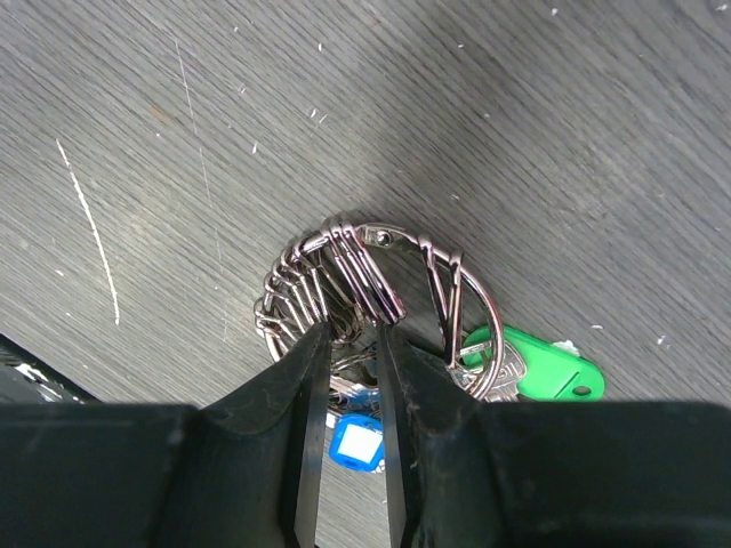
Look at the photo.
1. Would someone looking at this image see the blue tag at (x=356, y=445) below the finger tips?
Yes.
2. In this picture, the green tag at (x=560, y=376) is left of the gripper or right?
Right.
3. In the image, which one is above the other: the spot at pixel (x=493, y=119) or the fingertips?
The spot at pixel (x=493, y=119).
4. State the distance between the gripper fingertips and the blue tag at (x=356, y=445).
Roughly 6.3 cm.
